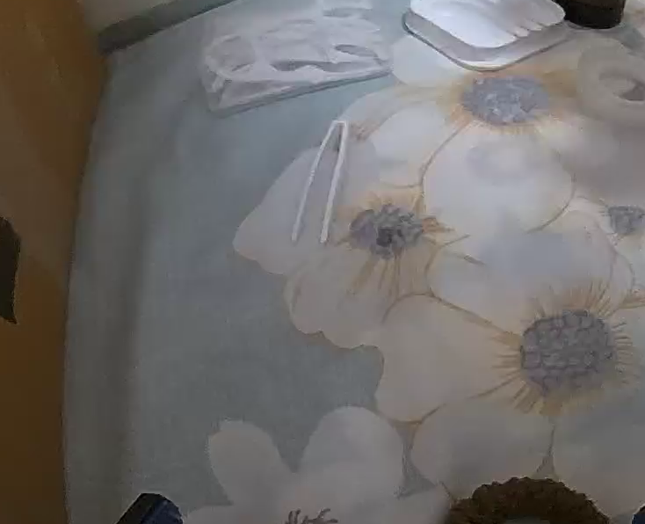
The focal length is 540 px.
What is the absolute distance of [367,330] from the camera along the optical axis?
15.8 cm

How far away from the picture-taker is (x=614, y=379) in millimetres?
132

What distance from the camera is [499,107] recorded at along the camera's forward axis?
0.658 feet

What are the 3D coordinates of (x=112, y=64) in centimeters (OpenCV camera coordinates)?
(-12.3, -11.8, 28.4)

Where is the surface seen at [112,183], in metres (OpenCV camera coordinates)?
(-0.091, -0.037, 0.222)

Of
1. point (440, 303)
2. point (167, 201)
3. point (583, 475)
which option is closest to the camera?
point (583, 475)

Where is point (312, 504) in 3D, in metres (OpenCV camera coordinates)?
(-0.004, 0.063, 0.132)

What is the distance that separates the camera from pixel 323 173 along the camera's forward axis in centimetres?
19.7

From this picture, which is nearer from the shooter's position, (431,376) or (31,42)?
(431,376)

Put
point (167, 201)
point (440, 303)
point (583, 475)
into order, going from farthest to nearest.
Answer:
point (167, 201) > point (440, 303) > point (583, 475)

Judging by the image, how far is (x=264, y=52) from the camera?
25.0cm

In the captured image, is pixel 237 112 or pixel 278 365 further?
pixel 237 112

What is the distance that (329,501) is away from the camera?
0.432ft

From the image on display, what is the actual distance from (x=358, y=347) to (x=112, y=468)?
8.5cm

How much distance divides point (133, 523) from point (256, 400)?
0.07m

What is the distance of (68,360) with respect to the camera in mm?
177

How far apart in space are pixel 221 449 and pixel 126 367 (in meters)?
0.05

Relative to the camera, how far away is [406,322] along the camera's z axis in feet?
0.51

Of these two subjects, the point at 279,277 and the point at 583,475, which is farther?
the point at 279,277

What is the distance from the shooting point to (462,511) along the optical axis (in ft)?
0.40

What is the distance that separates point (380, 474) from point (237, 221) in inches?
4.03

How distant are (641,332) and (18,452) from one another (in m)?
0.19

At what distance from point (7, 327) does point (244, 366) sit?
0.257 feet
